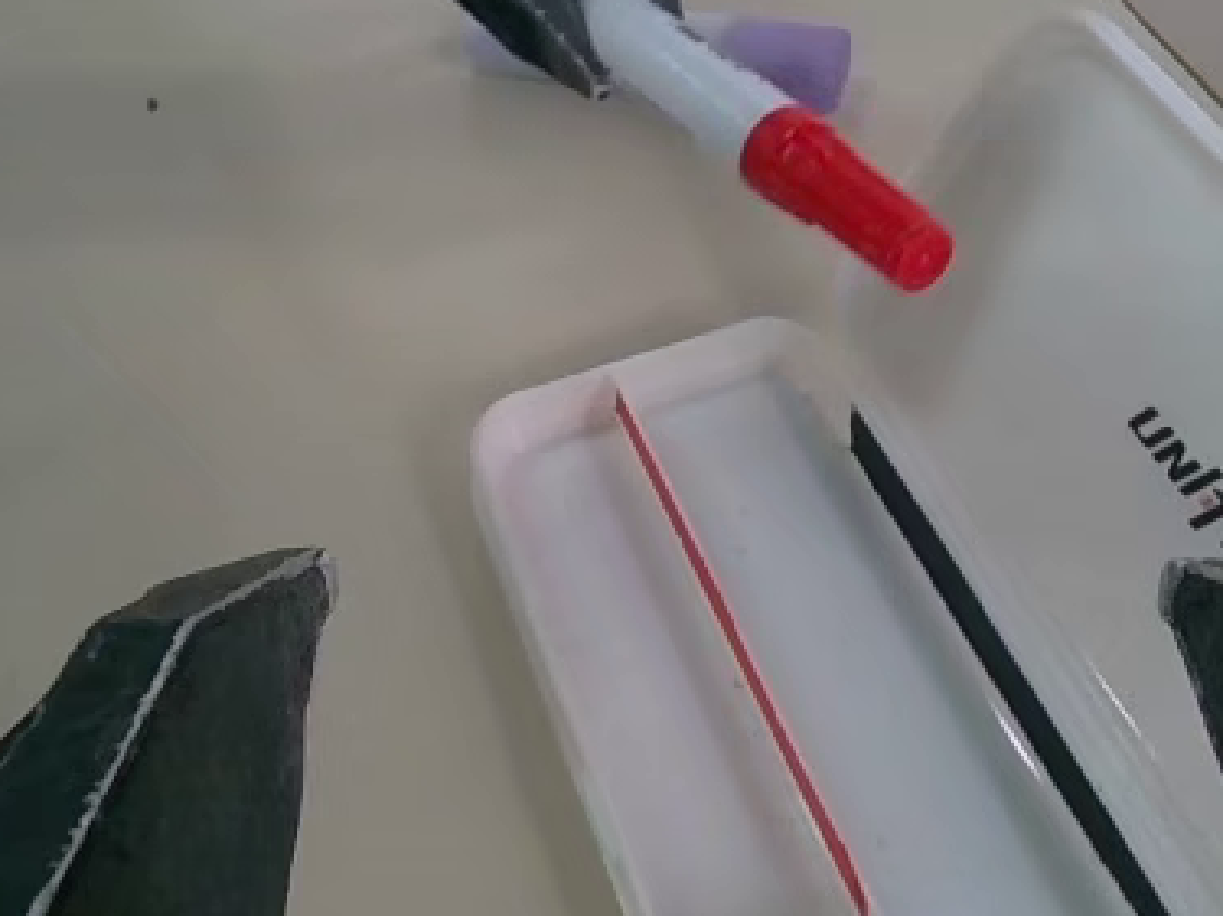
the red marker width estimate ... 1.6 cm
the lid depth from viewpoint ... 22.9 cm
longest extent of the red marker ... 9.0 cm
